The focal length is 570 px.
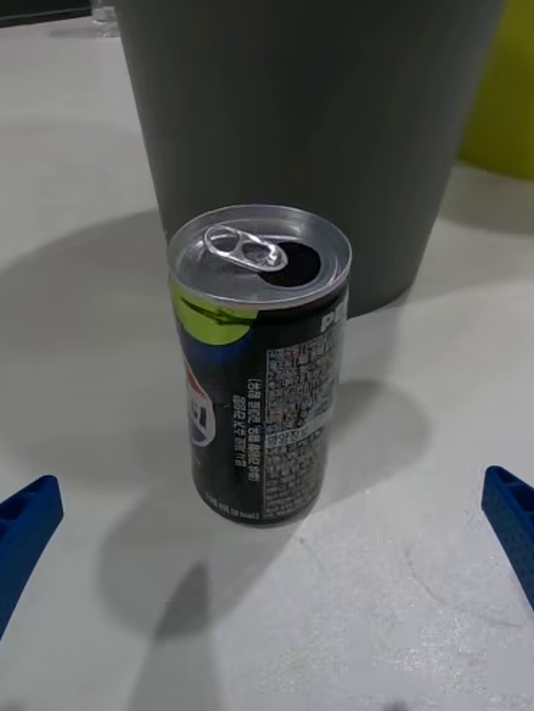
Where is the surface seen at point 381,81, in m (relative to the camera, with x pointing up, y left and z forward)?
(0.103, -0.043, 0.206)

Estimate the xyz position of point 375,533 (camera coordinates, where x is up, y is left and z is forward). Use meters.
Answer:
(-0.065, -0.040, 0.208)

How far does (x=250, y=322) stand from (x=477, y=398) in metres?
0.154

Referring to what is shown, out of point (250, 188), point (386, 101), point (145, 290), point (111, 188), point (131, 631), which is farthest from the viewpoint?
point (111, 188)

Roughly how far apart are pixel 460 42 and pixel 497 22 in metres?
0.030

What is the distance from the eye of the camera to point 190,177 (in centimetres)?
25.5

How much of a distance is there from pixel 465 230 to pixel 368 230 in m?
0.143

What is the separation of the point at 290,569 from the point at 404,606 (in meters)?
0.039

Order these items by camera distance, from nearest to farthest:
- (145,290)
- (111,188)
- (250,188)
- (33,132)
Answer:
(250,188) < (145,290) < (111,188) < (33,132)

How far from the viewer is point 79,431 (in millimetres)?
242

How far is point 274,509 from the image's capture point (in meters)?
0.202

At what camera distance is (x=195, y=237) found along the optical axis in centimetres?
16.5

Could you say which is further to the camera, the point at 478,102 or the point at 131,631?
the point at 478,102

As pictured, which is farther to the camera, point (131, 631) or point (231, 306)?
point (131, 631)

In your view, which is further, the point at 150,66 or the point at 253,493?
the point at 150,66

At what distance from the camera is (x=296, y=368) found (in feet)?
0.520

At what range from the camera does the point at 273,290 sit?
0.489 ft

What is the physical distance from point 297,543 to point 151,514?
5.5cm

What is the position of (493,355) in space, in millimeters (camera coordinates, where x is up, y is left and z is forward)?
(0, -113, 281)

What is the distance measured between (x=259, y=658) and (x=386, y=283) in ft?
0.620

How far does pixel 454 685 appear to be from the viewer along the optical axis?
17.2 centimetres

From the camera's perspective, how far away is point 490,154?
0.430 m

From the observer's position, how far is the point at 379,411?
0.828 ft
